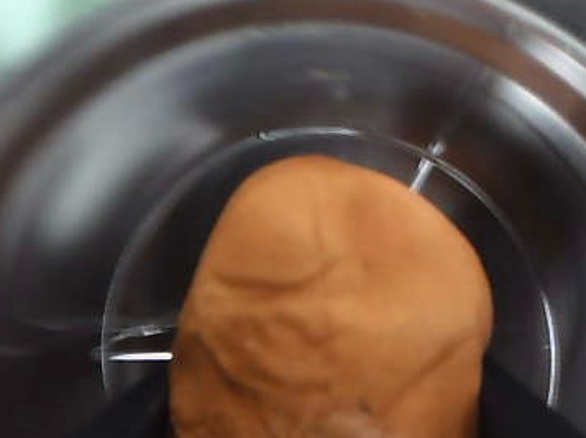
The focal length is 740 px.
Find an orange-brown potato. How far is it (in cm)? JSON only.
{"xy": [337, 325], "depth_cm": 9.6}
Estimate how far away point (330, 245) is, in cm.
10.0
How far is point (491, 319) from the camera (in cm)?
10.3
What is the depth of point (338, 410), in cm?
8.9
